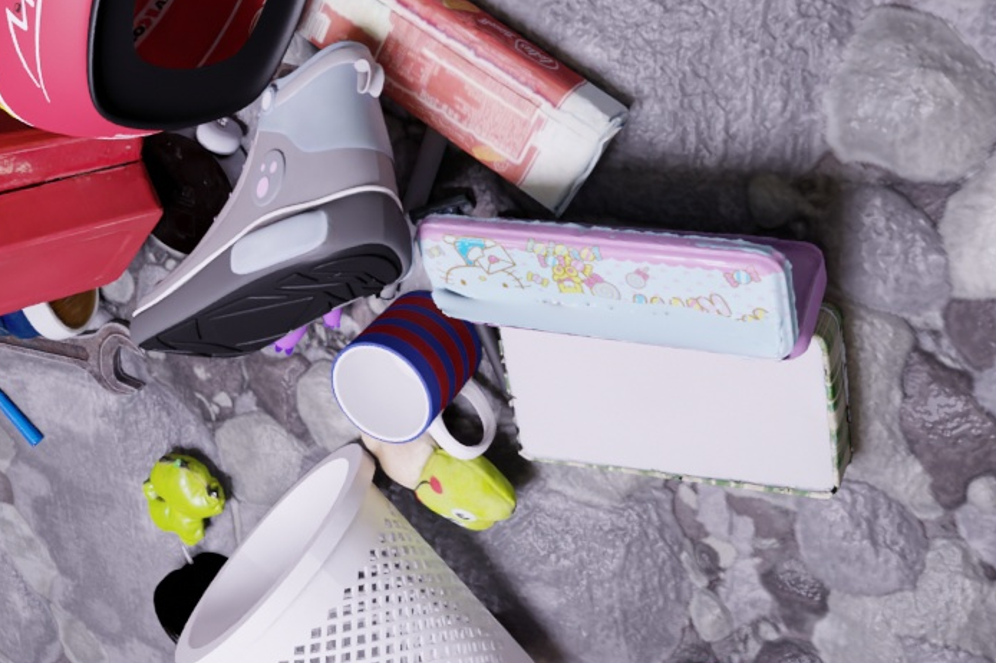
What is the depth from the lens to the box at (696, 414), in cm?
79.9
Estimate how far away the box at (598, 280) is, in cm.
74.1
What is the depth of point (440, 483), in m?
0.89
